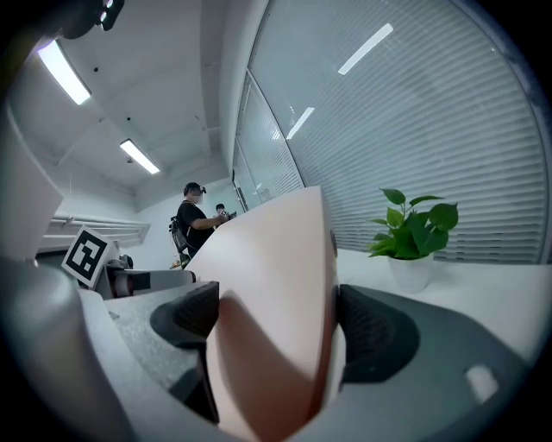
Prompt: nearer the camera? point (170, 137) or point (310, 107)
Response: point (310, 107)

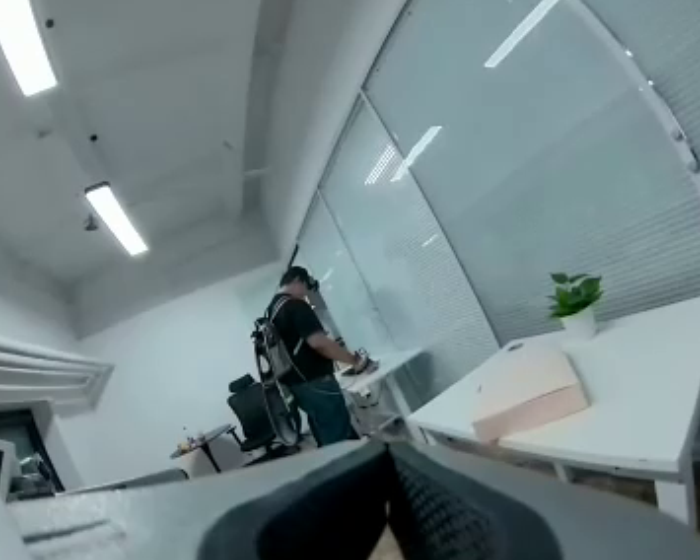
Prompt: nearer the camera? point (225, 314) or the thick beige folder near (529, 393)
Response: the thick beige folder near (529, 393)

